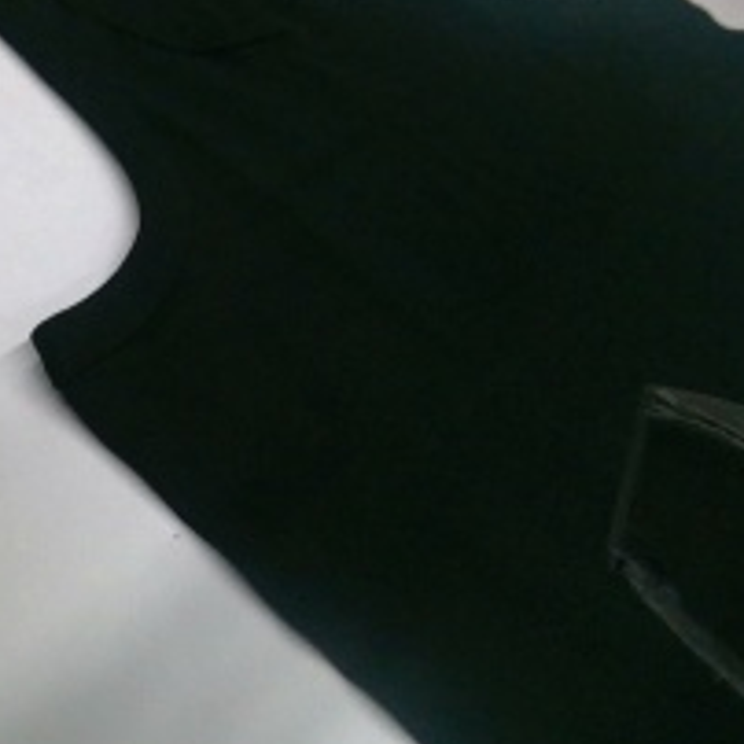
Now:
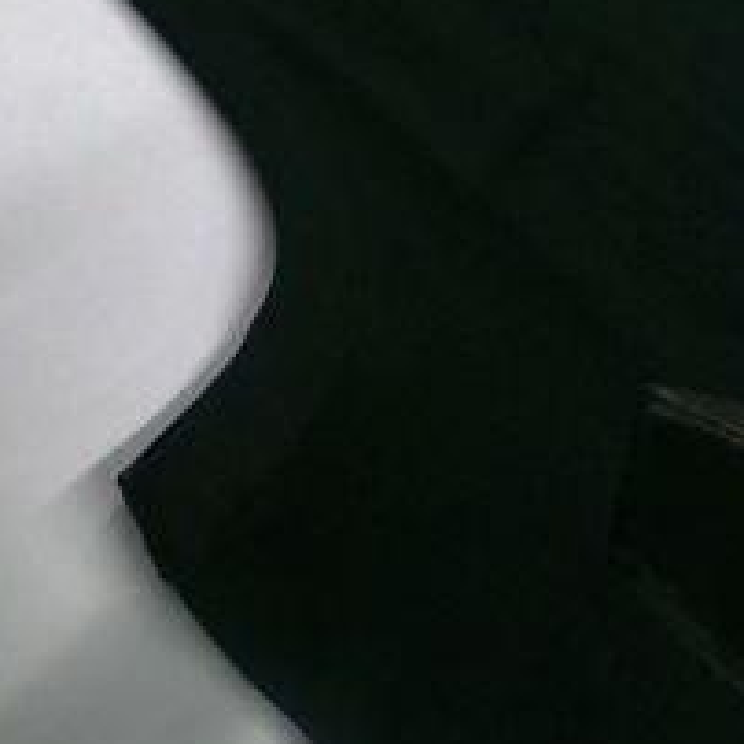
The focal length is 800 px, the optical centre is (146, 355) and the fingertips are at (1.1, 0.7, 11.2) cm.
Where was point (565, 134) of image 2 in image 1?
[343, 164]
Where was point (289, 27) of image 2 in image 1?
[164, 110]
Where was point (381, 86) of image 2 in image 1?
[220, 140]
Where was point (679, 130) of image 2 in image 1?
[424, 161]
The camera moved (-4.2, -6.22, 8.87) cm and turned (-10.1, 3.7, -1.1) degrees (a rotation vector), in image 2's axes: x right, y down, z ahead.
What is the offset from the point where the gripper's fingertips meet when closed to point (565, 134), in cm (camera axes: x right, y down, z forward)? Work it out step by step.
In image 1: (343, 164)
Lens distortion: small
Corrected for the turn = (343, 164) rotated by (10.1, -3.7, 1.1) degrees = (304, 14)
Disparity in x = 304 − 565 = -261 px
Pixels from centre = 304 − 146 = 158 px
Depth = (focal length × move right − pixels from centre × move ahead) ÷ disparity = (800 × (-4.2) − 158 × 8.87) ÷ (-261) = (-3360 − 1401.46) ÷ (-261) = -4761.46 ÷ (-261) = 18.2 cm
Right of the camera = (x − centre x) × depth ÷ focal length = (565 − 146) × 18.2 ÷ 800 = 9.5 cm
Down from the camera = (y − centre y) × depth ÷ focal length = (134 − 355) × 18.2 ÷ 800 = -5.0 cm
Offset = (right, down, depth) − fingertips = (9.5, -5.0, 18.2) − (1.1, 0.7, 11.2) = (8.4, -5.7, 7.0) cm
If I closed now, would that point be between the fingertips? no
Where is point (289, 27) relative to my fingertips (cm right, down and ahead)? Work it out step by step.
In image 1: (164, 110)
Lens distortion: small
Corrected for the turn = (164, 110) rotated by (10.1, -3.7, 1.1) degrees = (118, -55)
Disparity in x = 118 − 289 = -171 px
Pixels from centre = 118 − 146 = -28 px
Depth = (focal length × move right − pixels from centre × move ahead) ÷ disparity = (800 × (-4.2) − (-28) × 8.87) ÷ (-171) = (-3360 − (-248.36)) ÷ (-171) = -3111.64 ÷ (-171) = 18.2 cm
Right of the camera = (x − centre x) × depth ÷ focal length = (289 − 146) × 18.2 ÷ 800 = 3.3 cm
Down from the camera = (y − centre y) × depth ÷ focal length = (27 − 355) × 18.2 ÷ 800 = -7.5 cm
Offset = (right, down, depth) − fingertips = (3.3, -7.5, 18.2) − (1.1, 0.7, 11.2) = (2.2, -8.2, 7.0) cm
If I closed now, would that point be between the fingertips? no
